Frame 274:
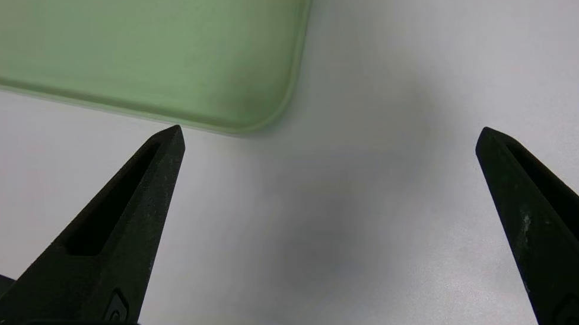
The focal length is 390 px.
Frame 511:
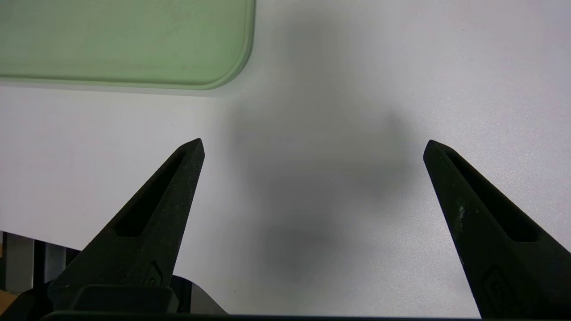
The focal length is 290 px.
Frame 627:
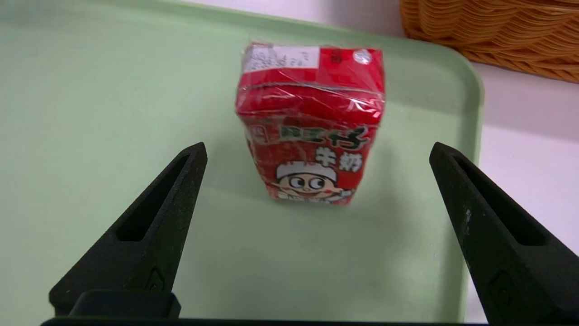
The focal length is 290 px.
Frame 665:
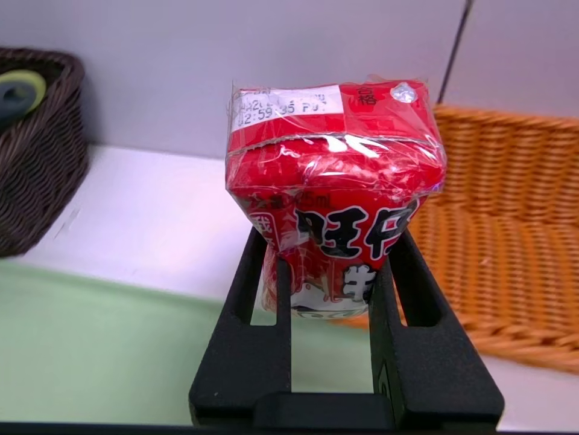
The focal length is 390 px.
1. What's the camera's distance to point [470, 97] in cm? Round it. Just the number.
30
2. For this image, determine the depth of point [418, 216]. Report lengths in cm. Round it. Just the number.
35
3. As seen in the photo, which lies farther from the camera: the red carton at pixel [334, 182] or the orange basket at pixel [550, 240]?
orange basket
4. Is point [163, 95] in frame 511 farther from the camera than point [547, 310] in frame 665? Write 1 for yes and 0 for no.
0
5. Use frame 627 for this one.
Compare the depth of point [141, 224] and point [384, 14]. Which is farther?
point [384, 14]
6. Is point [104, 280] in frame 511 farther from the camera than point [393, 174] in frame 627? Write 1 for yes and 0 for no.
0
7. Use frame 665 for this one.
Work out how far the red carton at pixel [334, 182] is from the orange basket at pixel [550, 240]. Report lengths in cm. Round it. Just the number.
32
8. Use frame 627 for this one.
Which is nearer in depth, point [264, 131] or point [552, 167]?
point [264, 131]
